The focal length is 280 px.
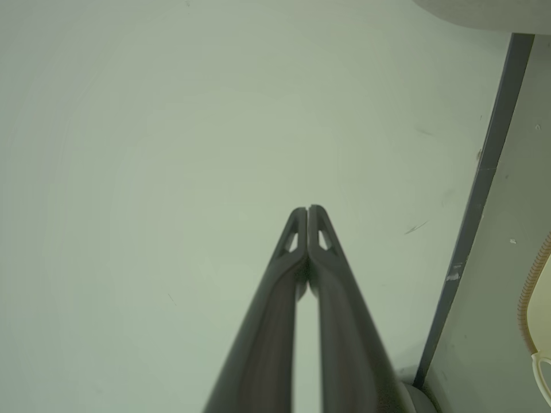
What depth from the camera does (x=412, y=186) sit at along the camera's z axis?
607 millimetres

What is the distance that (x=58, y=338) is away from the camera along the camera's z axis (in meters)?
0.839

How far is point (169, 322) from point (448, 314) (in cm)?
84.9

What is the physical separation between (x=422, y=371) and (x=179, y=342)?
921 millimetres

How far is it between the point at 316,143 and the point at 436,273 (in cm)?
53.3

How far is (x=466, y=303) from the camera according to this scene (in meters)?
0.757

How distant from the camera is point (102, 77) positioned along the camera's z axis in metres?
0.460

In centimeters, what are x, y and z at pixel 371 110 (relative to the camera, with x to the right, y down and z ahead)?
(17.7, -17.6, 51.1)

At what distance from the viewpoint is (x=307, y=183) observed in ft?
1.949

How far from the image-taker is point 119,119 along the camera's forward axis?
1.642 ft

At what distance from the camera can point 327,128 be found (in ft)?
1.734

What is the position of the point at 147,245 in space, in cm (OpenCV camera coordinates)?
(-29.0, 8.9, 66.5)

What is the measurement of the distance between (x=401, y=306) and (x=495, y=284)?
0.280 m

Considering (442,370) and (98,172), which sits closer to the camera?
(98,172)

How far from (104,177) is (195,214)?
184 millimetres

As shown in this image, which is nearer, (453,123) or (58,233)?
(453,123)

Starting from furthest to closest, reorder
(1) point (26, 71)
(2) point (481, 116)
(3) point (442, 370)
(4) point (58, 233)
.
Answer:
1. (3) point (442, 370)
2. (4) point (58, 233)
3. (2) point (481, 116)
4. (1) point (26, 71)

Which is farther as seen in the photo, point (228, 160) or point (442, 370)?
point (442, 370)

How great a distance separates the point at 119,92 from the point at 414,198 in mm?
610

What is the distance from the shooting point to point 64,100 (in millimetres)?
476

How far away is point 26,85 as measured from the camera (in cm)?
45.7

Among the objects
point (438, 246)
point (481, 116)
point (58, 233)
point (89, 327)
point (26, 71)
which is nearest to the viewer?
point (26, 71)

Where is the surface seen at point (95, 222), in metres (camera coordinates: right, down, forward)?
(-0.378, 0.034, 0.619)
